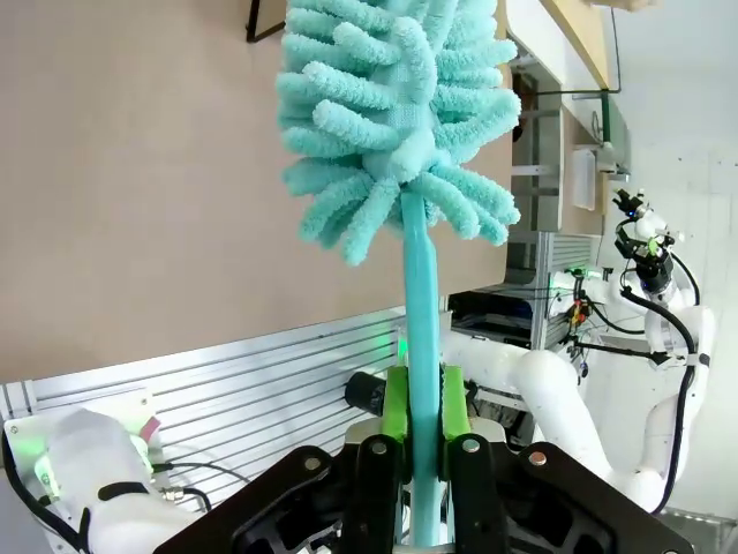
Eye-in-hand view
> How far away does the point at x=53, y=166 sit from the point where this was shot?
~0.311 m
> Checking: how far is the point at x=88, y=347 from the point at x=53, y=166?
~0.187 m
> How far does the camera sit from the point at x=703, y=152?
~2.403 m
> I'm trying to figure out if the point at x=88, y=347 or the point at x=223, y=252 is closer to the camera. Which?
the point at x=88, y=347
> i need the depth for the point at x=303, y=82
~0.120 m
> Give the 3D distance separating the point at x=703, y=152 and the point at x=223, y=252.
~3.508 m
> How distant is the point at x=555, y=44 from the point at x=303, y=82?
~1.682 m
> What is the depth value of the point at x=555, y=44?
~1.349 m
